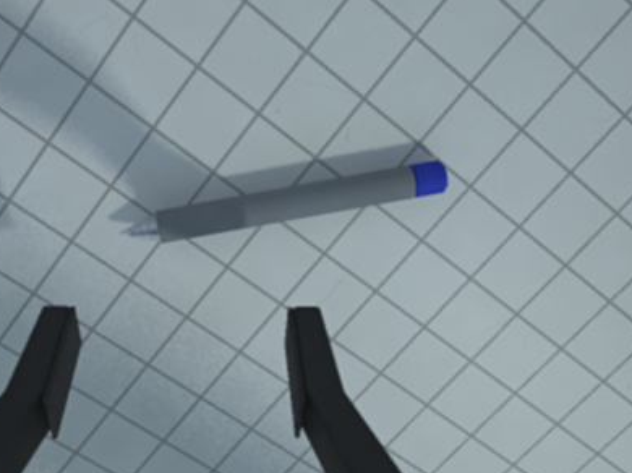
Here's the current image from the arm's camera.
Prompt: Sideways distance, fingertips to point (x=486, y=460)? Use inches. Roughly is fine.
Response: Right: 4 inches.

Prompt: Give the distance from the end effector fingertips to the pen. Use inches. Roughly is fine.
Response: 2 inches.

Prompt: distance from camera to point (x=486, y=460)? Use inches. Roughly is fine.
Response: 9 inches.

